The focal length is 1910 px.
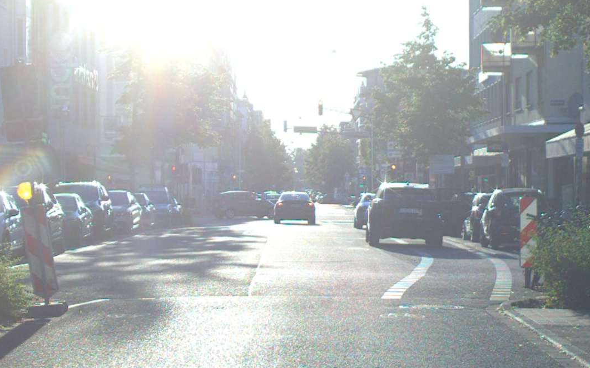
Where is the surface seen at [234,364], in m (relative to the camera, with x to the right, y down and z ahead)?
(-0.49, 1.46, 15.50)

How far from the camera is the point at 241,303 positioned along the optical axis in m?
22.8

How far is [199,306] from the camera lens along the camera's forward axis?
75.0 ft

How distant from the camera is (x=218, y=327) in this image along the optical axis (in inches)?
764

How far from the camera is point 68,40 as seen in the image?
252 ft

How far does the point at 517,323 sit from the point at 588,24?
14.0ft

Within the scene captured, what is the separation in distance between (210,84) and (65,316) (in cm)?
5619

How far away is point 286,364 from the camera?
1555cm

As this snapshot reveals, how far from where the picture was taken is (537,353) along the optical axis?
1689 cm

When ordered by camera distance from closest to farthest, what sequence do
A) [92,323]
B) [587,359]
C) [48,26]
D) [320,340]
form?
[587,359] < [320,340] < [92,323] < [48,26]

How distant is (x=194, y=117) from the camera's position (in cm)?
7596

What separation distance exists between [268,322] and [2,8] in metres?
44.3

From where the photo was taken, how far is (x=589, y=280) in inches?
897

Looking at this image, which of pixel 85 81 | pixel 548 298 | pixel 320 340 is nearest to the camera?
pixel 320 340

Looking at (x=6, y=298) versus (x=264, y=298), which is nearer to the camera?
(x=6, y=298)

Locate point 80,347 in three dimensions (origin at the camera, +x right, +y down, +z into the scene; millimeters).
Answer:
(-1963, 1489, 17450)

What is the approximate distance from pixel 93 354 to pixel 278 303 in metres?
6.13

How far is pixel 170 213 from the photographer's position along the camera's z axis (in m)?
80.0

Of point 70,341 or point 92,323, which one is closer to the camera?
point 70,341

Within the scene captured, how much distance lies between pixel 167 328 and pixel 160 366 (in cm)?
396

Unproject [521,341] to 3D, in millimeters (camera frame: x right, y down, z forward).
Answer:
(2160, 1494, 18168)

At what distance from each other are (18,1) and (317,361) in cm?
5120

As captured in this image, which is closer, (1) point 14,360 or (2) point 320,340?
(1) point 14,360
